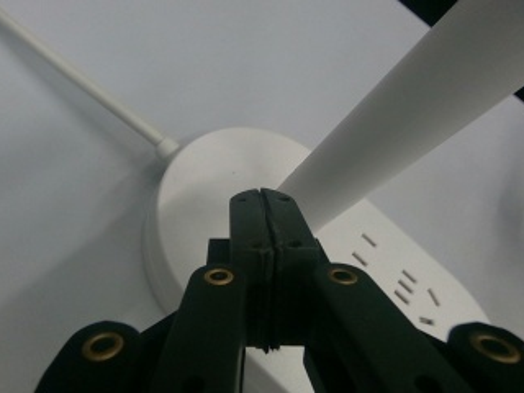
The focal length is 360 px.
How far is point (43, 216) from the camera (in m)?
0.140
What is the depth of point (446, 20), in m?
0.072
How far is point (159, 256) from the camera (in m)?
0.124
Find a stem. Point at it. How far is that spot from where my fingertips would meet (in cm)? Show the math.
Where the fingertips would meet: pixel (256, 220), depth ≈ 11.4 cm
Stem: pixel (420, 105), depth ≈ 7.9 cm
Ahead = object depth - fingertip depth = 7.9 - 11.4 = -3.5 cm
Right of the fingertips ≈ 3.4 cm
Down from the fingertips ≈ -2.8 cm
Distance = sqrt(ahead^2 + right^2 + down^2) = sqrt((-3.5)^2 + 3.4^2 + (-2.8)^2) = 5.6 cm
